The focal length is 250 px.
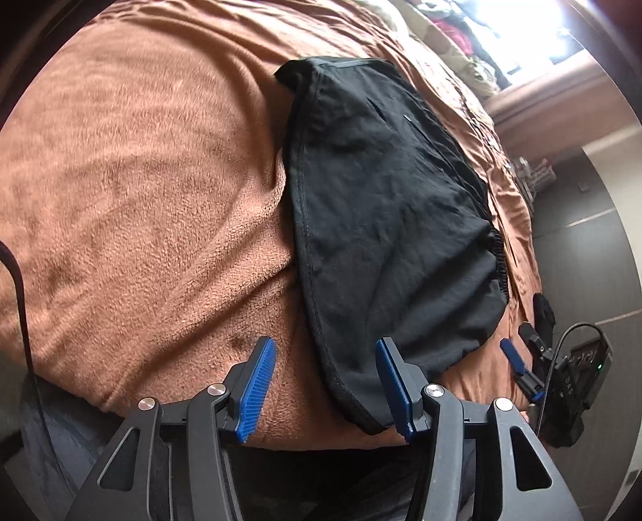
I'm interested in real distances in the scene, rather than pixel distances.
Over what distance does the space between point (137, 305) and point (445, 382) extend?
9.01 inches

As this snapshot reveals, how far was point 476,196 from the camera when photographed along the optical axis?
0.307m

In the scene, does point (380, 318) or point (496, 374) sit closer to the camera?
point (380, 318)

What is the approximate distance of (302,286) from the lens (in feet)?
0.419

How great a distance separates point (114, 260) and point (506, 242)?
0.619 meters

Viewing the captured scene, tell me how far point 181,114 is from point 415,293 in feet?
0.704

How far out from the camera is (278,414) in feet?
0.363

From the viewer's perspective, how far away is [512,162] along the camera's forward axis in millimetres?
1170

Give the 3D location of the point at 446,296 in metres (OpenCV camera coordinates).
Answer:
(0.107, 0.016, 0.196)

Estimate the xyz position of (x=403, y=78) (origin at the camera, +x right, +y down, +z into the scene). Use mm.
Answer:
(151, -376, 335)

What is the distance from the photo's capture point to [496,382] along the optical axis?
0.875 ft

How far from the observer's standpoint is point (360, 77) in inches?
10.05

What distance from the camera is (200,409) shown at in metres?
0.062

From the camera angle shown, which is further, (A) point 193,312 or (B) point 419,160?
(B) point 419,160

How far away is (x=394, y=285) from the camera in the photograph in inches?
6.65

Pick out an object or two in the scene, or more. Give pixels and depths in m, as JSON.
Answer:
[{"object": "brown bedspread", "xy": [141, 180], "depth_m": 0.099}]

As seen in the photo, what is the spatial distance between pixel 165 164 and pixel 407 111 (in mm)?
344

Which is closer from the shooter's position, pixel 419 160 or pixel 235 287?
pixel 235 287
